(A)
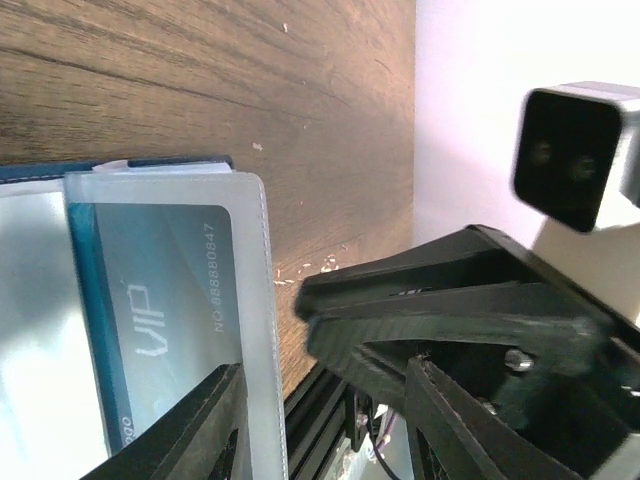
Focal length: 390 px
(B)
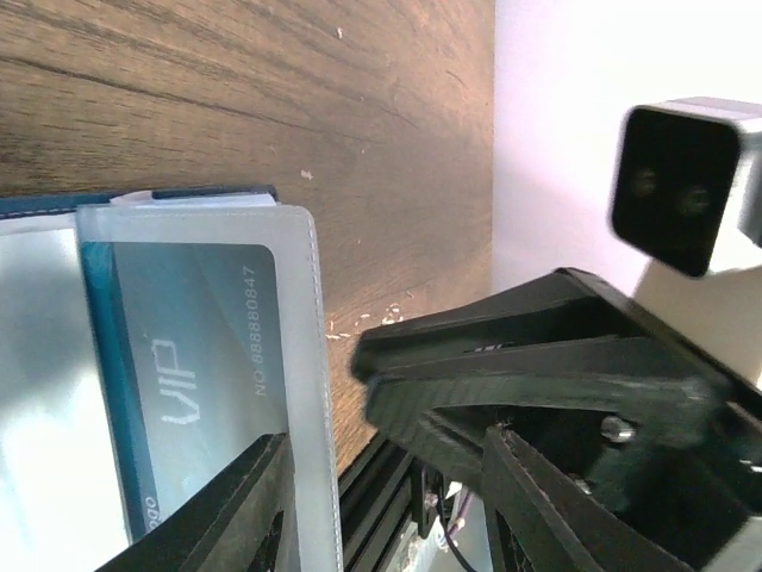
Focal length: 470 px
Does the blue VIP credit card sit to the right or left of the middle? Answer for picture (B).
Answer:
left
